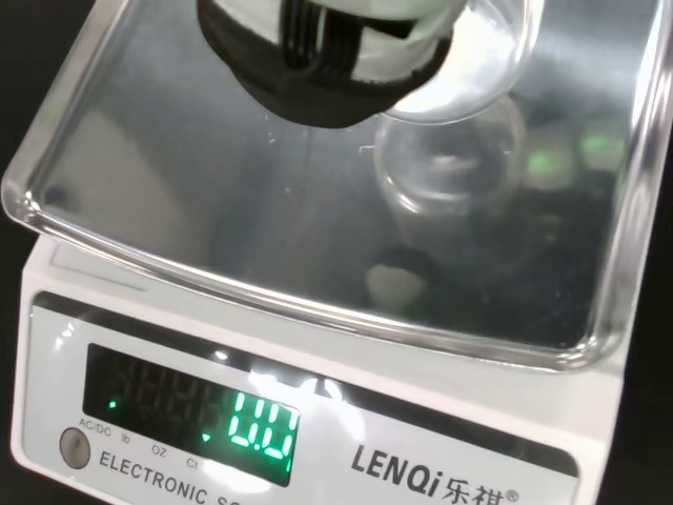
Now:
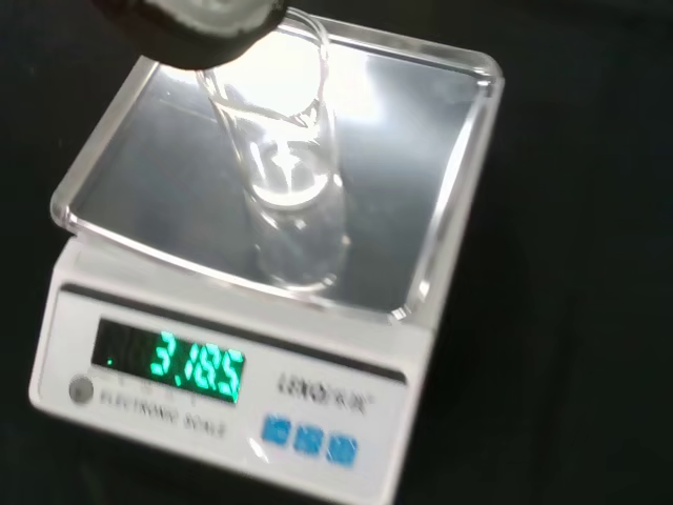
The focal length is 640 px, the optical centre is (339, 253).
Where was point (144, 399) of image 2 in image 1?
[159, 468]
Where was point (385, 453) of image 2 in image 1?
out of view
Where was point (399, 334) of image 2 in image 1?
[565, 387]
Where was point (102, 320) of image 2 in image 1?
[93, 347]
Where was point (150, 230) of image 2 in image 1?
[149, 216]
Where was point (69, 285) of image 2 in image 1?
[46, 295]
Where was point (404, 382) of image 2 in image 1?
[573, 474]
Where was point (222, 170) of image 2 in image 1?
[261, 115]
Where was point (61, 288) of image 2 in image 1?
[35, 300]
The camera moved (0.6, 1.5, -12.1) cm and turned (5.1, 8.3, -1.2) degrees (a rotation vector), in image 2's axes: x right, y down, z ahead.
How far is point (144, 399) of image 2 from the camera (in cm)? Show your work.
Match in image 1: (159, 468)
Lens distortion: small
With the camera's turn undone = (159, 468) rotated by (-5.1, -8.3, 1.2) degrees = (40, 543)
Disparity in y = 543 − 399 = 144 px
Pixels from centre = 543 − 253 = 290 px
Depth = (focal length × move down − pixels from centre × move ahead) ÷ disparity = (640 × 1.5 − 290 × (-12.1)) ÷ 144 = (960 − (-3509)) ÷ 144 = 4469 ÷ 144 = 31.0 cm
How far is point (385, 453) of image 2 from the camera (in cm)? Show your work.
Match in image 1: out of view, so can't triangulate
Estimated depth ≈ 29.1 cm
